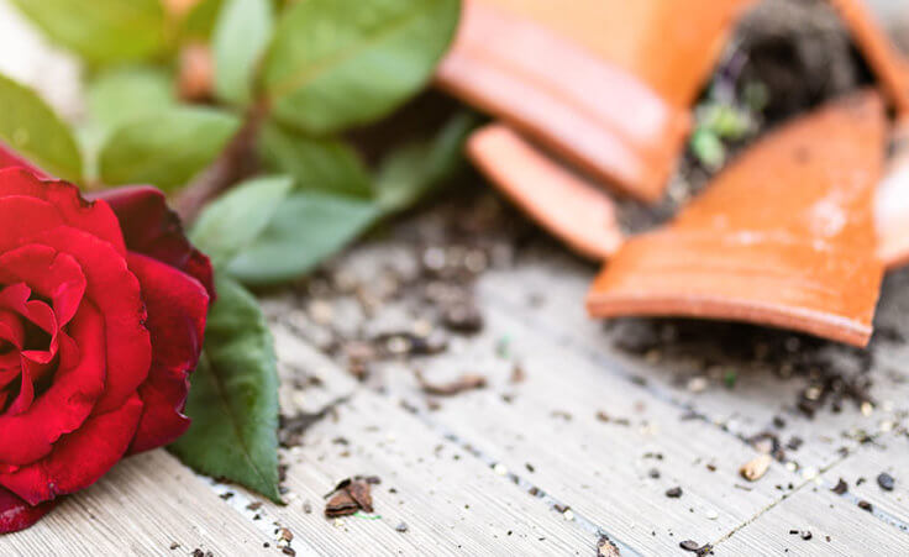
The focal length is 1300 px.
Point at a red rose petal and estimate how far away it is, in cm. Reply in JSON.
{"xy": [169, 347], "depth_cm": 27.9}
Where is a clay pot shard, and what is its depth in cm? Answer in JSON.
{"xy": [770, 236], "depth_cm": 34.8}
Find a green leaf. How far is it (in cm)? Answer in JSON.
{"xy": [234, 397], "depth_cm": 30.2}
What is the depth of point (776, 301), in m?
0.31
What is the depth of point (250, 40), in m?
0.38
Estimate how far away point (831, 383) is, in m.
0.34
